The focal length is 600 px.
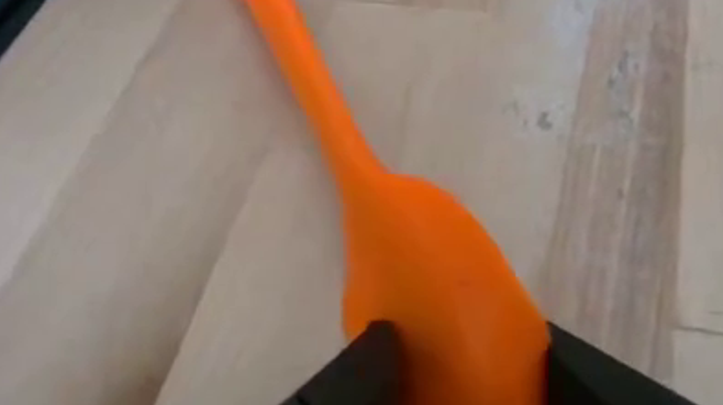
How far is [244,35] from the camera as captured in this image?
14.4cm

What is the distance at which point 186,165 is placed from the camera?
0.126 metres

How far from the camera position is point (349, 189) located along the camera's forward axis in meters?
0.109

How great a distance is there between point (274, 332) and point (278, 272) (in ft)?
0.036

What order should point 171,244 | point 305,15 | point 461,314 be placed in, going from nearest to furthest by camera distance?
point 461,314, point 171,244, point 305,15

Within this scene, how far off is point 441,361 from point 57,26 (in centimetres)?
12.5

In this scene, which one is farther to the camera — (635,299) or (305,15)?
(305,15)

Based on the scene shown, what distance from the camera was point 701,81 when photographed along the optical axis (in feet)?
0.388

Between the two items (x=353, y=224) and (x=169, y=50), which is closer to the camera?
(x=353, y=224)

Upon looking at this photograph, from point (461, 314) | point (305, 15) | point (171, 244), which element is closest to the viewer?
point (461, 314)

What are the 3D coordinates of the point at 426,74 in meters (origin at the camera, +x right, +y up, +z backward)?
(0.014, 0.027, -0.129)

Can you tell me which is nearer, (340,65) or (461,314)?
(461,314)

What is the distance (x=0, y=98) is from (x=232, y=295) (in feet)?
0.257

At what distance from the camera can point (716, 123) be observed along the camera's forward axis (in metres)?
0.113

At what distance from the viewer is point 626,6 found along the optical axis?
0.428 ft

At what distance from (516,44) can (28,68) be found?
11.2 cm

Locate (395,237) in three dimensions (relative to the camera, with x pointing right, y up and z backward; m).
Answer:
(0.006, -0.006, -0.100)

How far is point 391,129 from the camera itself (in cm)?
12.3

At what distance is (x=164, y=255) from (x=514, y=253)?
6.6 cm

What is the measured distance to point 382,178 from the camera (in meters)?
0.106

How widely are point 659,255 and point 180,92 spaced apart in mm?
104

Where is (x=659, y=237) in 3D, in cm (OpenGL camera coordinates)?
(5.4, -0.6, -10.4)

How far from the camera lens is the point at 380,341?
0.092m
